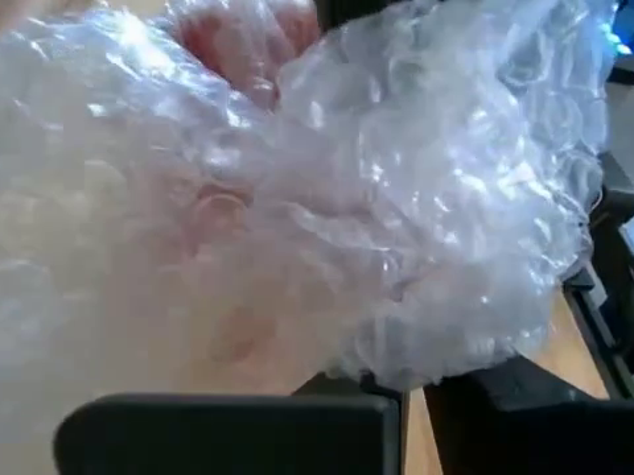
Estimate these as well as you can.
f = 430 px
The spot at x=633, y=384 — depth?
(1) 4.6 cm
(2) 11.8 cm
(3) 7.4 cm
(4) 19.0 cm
4
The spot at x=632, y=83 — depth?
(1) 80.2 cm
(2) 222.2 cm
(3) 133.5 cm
2
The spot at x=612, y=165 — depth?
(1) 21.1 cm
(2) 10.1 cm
1
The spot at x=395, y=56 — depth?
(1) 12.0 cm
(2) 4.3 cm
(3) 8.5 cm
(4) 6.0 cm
3
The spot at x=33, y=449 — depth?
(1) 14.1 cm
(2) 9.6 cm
1
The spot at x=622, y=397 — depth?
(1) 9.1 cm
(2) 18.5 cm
2
